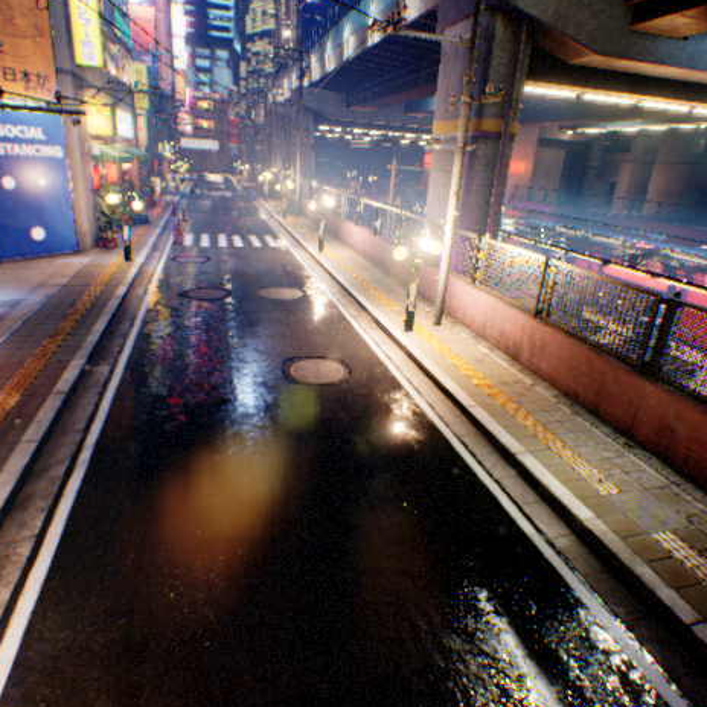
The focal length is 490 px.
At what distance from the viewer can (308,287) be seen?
15.6m

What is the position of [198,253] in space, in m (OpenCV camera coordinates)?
(-6.21, -4.04, 19.42)

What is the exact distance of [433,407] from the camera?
8.47 metres

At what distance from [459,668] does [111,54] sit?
31304 millimetres

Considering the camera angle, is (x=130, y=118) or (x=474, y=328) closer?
(x=474, y=328)

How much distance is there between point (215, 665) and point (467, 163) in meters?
14.4

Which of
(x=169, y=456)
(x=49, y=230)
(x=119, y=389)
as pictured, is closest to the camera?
(x=169, y=456)

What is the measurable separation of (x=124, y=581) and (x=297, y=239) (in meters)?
19.8

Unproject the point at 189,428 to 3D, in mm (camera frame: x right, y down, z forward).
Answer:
(-2446, 1109, 7327)

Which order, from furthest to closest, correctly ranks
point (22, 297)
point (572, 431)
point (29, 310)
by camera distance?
point (22, 297) > point (29, 310) > point (572, 431)

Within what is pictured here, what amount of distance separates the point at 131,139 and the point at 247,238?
1119cm

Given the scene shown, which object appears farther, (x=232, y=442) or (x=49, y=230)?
(x=49, y=230)

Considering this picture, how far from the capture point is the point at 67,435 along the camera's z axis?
6936mm

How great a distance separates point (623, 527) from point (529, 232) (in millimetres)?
23516

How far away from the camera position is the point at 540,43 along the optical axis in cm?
1418

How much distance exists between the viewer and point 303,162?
43377mm

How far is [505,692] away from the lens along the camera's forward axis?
4021 mm

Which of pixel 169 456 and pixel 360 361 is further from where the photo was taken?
pixel 360 361

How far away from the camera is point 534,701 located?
3.97 metres

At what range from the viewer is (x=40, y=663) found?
157 inches

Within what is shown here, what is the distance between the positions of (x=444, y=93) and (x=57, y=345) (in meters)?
13.7

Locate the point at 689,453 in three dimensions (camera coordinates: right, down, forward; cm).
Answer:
(441, 130, 646)

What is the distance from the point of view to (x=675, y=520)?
5.81 metres
